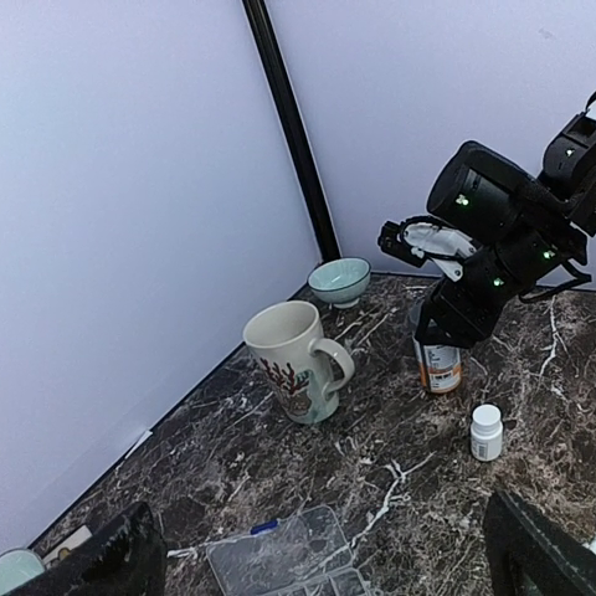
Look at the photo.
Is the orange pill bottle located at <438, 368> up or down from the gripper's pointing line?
In the tool frame, the vertical direction toward the orange pill bottle located at <438, 368> is down.
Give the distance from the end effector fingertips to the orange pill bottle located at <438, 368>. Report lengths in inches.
About 16.3 inches from the orange pill bottle located at <438, 368>.
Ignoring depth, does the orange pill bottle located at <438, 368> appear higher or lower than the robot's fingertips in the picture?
In the picture, the orange pill bottle located at <438, 368> appears higher than the robot's fingertips.
